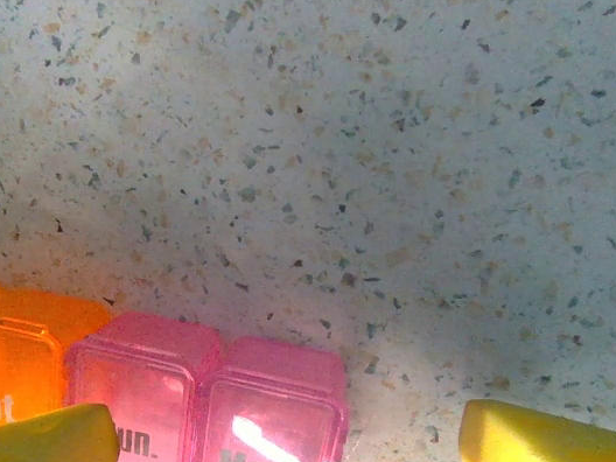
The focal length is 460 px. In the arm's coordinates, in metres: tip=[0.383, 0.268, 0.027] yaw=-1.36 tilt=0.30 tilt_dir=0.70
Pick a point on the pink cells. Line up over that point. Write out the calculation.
Pink cells: pixel (207, 413)
Spot straight below the gripper: (283, 423)
Offset right in the picture ≈ -0.014 m
Offset up in the picture ≈ 0.004 m
Picture right, in the arm's axes = (cos(yaw), sin(yaw)) = (cos(-1.36), sin(-1.36)) = (0.209, -0.978)
Picture up, in the arm's axes = (-sin(yaw), cos(yaw)) = (0.978, 0.209)
Move = offset right × picture right + offset up × picture up = -0.014 × (0.209, -0.978) + 0.004 × (0.978, 0.209) = (0.001, 0.015) m
Goal = tip + move = (0.383, 0.268) + (0.001, 0.015) = (0.384, 0.283) m
Length of the move = √(0.001² + 0.015²) = 0.015 m
Lined up already (within 0.02 m)? 0.015 < 0.02, so yes
